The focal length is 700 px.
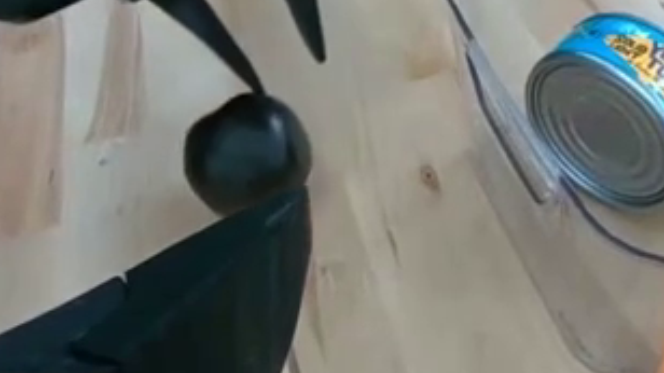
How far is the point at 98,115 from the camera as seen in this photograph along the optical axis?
1.333ft

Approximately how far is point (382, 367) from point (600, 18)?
0.559 feet

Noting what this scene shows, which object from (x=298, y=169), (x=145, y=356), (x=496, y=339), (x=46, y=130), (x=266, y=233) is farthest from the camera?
(x=46, y=130)

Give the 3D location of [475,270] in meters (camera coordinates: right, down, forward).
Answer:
(0.064, 0.037, 0.310)

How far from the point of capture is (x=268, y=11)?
44.5 centimetres

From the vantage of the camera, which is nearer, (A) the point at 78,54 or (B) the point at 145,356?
(B) the point at 145,356

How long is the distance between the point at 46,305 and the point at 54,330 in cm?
28.5

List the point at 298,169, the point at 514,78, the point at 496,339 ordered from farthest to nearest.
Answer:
the point at 514,78 > the point at 298,169 > the point at 496,339

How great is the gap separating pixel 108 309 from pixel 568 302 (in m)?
0.253

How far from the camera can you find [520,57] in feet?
1.275

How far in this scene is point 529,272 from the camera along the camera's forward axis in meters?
0.305

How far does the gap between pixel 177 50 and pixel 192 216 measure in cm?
12.4

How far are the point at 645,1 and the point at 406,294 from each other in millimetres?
247

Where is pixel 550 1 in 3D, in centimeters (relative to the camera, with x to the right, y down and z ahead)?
(13.6, -11.6, 41.5)

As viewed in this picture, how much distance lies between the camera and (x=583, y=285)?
0.972ft

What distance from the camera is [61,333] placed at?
7.0 centimetres

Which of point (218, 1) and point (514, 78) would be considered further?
point (218, 1)

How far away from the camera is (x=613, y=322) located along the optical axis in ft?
0.931

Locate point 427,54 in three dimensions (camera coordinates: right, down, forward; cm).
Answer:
(5.6, -7.6, 40.1)

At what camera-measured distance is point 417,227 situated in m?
0.330

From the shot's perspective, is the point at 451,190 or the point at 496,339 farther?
the point at 451,190

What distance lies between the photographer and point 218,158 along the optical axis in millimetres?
315
